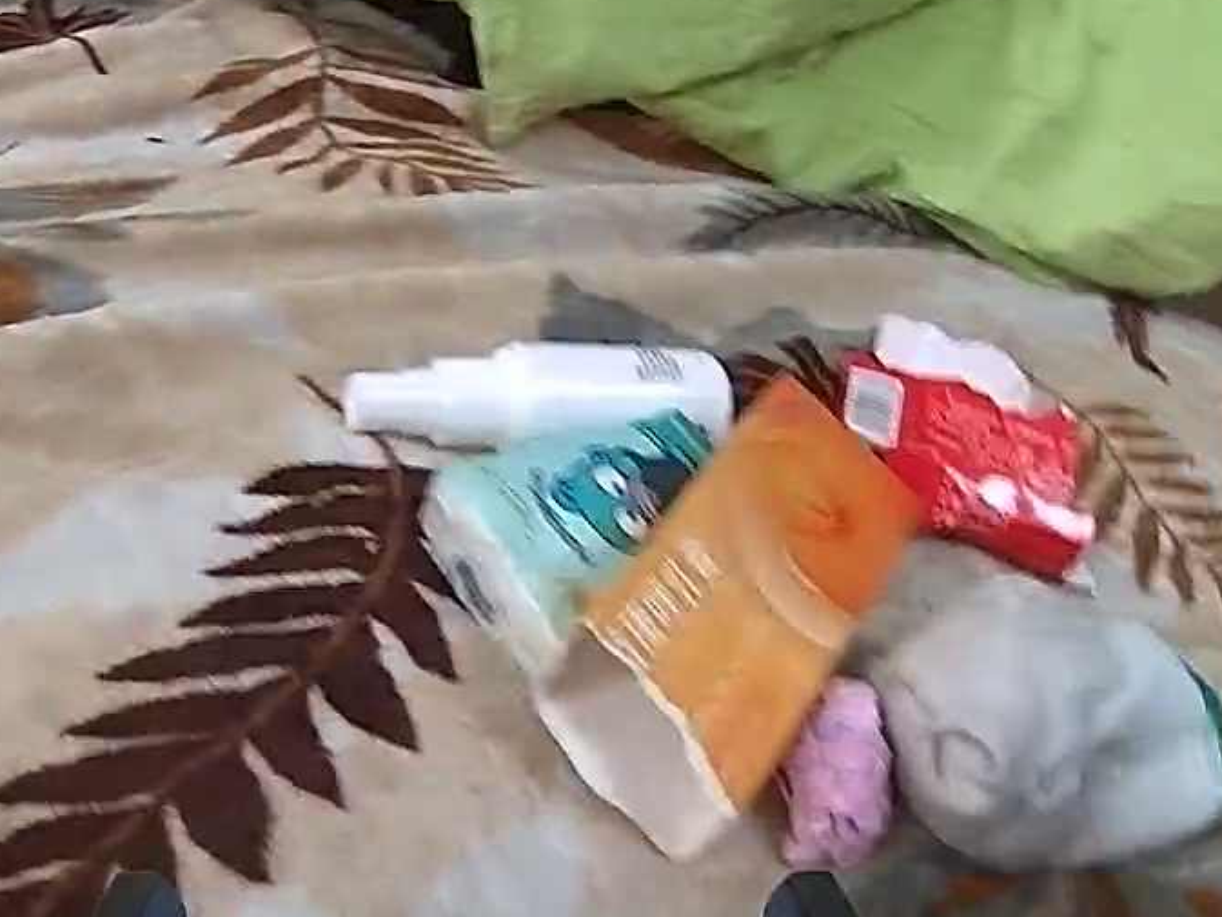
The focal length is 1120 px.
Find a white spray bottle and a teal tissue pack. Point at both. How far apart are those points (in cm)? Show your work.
White spray bottle: at (536, 384), depth ≈ 27.0 cm
Teal tissue pack: at (571, 527), depth ≈ 23.2 cm
Difference across the image ≈ 3.8 cm
Depth difference = 27.0 - 23.2 = 3.8 cm
Distance = sqrt(difference across the image^2 + depth difference^2) = sqrt(3.8^2 + 3.8^2) = 5.4 cm
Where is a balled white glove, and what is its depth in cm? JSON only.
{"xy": [1046, 743], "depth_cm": 19.9}
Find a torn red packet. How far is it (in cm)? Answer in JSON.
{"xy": [983, 456], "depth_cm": 32.6}
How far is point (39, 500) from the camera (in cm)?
22.6
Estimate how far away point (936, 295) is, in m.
0.43
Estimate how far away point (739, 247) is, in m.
0.40
